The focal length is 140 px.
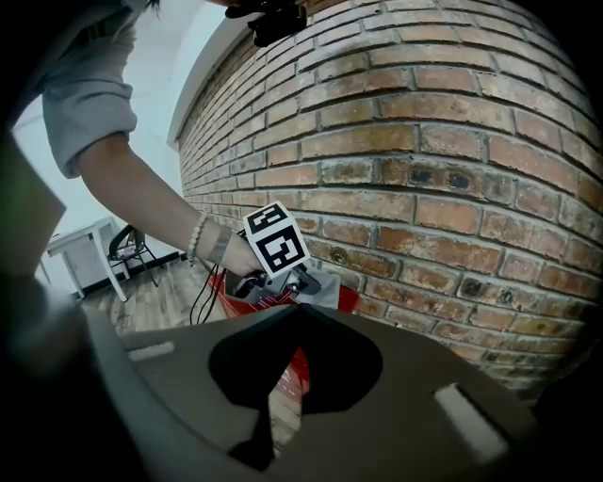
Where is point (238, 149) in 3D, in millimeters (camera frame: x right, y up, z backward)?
(-232, 325, -446)

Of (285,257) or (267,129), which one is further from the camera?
(267,129)

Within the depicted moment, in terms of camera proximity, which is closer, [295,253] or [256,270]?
[295,253]

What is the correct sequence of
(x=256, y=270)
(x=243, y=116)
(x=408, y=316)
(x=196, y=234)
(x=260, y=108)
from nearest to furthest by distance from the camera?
1. (x=196, y=234)
2. (x=256, y=270)
3. (x=408, y=316)
4. (x=260, y=108)
5. (x=243, y=116)

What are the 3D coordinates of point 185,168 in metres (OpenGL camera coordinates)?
(-1.143, 0.675, -1.076)

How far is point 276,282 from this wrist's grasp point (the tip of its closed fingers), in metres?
0.094

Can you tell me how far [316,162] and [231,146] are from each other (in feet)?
1.357

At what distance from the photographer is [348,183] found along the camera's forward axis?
25.7 centimetres

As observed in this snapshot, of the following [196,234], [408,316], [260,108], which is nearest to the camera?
[196,234]

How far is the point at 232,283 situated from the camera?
0.724ft

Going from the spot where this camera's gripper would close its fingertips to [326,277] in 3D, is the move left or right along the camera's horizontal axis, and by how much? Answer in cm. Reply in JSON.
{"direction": "right", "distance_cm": 5.9}

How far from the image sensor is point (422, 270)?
0.696 ft

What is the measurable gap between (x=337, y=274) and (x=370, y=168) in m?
0.242

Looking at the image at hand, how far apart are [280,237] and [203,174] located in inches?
36.25

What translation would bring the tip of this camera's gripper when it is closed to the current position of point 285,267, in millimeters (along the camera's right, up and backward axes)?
(-15, 13, -82)

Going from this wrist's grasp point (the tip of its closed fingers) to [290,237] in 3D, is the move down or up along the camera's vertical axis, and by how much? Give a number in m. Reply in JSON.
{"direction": "up", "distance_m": 0.053}

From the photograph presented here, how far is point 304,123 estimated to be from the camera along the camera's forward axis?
27.0 centimetres

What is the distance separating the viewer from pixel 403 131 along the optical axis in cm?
16.8

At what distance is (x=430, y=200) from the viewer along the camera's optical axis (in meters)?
0.179

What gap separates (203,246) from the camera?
0.546 ft

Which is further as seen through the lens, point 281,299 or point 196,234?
point 281,299

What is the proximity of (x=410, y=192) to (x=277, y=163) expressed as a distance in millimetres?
316

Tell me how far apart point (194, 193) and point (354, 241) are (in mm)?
1267

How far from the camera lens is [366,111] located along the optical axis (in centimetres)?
19.0

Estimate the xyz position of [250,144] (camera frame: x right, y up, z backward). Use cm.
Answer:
(-17.0, 30.5, -40.0)

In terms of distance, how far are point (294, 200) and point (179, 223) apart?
0.852ft

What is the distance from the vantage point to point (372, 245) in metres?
0.263
